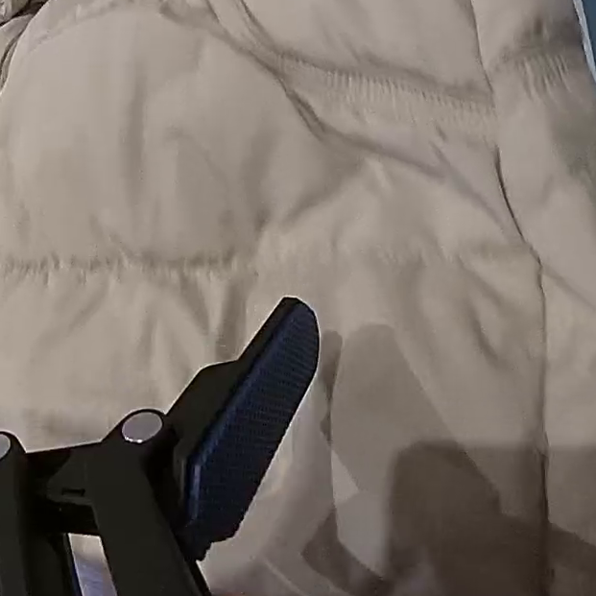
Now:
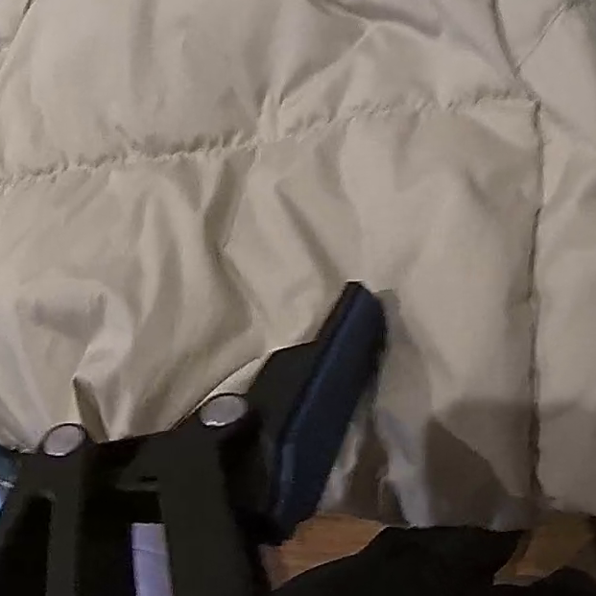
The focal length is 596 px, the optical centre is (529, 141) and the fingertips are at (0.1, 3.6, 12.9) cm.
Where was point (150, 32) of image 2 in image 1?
[141, 138]
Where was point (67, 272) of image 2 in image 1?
[79, 386]
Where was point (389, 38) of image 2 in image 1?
[390, 177]
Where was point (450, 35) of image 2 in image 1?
[453, 184]
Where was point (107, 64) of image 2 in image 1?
[96, 166]
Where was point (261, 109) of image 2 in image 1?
[261, 235]
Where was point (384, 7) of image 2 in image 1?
[384, 145]
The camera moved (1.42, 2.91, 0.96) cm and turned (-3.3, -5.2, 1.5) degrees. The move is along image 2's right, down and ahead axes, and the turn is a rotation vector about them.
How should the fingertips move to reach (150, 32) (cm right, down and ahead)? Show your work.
Match in image 1: (141, 138)
Lens distortion: too large to triangulate
Depth by eye: about 16.7 cm
Right of the camera: about -12.7 cm
Down from the camera: about -3.7 cm
From the fingertips = (right, down, depth) - fingertips = (-12.7, -3.7, 16.7) - (0.1, 3.6, 12.9) = (-12.8, -7.3, 3.8) cm
Would closing now pinch that exact spot? no
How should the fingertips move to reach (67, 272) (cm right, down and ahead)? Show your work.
Match in image 1: (79, 386)
Lens distortion: too large to triangulate
Depth by eye: about 13.6 cm
Right of the camera: about -13.9 cm
Down from the camera: about 3.9 cm
From the fingertips = (right, down, depth) - fingertips = (-13.9, 3.9, 13.6) - (0.1, 3.6, 12.9) = (-14.0, 0.3, 0.7) cm
Would closing now pinch that exact spot? no
